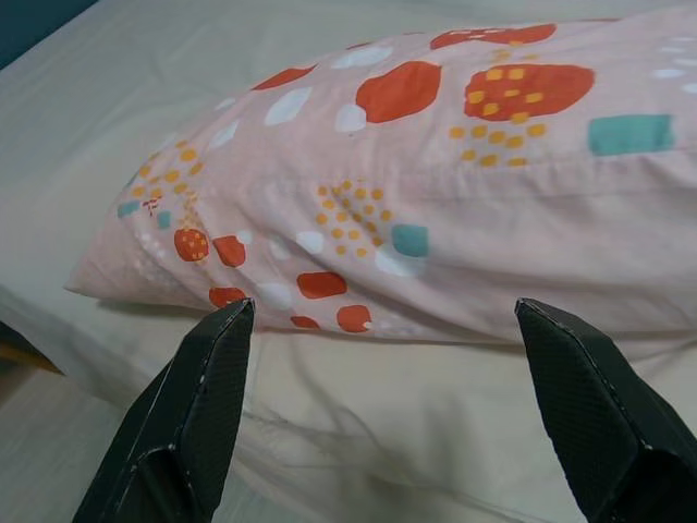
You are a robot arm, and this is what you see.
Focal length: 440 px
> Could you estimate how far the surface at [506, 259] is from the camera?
0.24m
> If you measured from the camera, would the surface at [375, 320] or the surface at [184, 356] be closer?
the surface at [184, 356]
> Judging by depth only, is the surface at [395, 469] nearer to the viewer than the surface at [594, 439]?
no
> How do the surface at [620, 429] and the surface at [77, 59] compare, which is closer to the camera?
the surface at [620, 429]
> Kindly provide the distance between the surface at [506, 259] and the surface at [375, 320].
0.10m
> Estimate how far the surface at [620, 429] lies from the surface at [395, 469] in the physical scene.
0.30m
